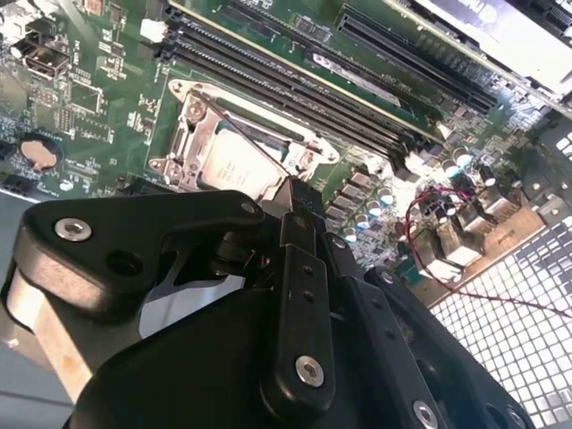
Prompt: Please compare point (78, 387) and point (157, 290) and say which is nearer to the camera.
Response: Point (78, 387) is nearer the lens.

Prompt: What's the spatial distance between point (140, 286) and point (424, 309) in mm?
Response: That's roughly 83 millimeters.

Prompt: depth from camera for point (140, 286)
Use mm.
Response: Somewhere near 68 millimeters.

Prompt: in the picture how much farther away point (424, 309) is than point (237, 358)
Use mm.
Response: 41 millimeters behind.

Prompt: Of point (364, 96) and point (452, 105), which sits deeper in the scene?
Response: I think point (452, 105).

